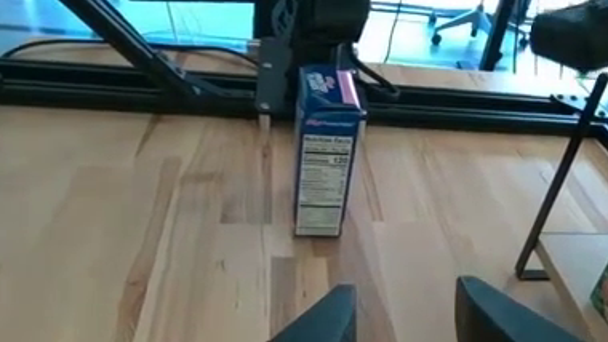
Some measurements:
Which is at less depth: the point at (178, 322) or the point at (391, 2)?

the point at (178, 322)

Looking at this photo, what's the depth of the point at (272, 206)?

around 0.468 m

Check whether the distance from the camera to the point at (82, 144) exceeds 0.97 m. Reply YES or NO.

NO

Calculate the distance from the point at (391, 2) to the point at (168, 125).

around 3.012 m

Looking at this photo, what's the depth of the point at (527, 155)?

around 0.578 m

